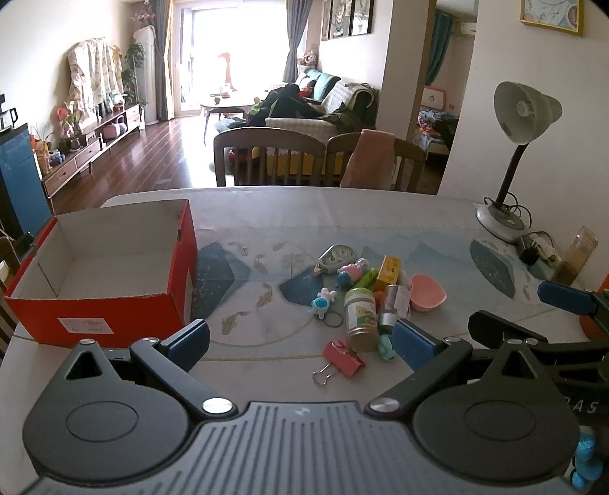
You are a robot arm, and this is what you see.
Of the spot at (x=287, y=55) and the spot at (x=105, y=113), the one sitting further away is the spot at (x=287, y=55).
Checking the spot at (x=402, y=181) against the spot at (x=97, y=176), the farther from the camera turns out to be the spot at (x=97, y=176).
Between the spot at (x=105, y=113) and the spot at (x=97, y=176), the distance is 3.6 ft.
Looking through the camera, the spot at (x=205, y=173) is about 8.1 ft away.
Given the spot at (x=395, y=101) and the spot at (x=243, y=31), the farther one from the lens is the spot at (x=243, y=31).
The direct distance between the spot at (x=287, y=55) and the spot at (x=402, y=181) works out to 12.9 ft.
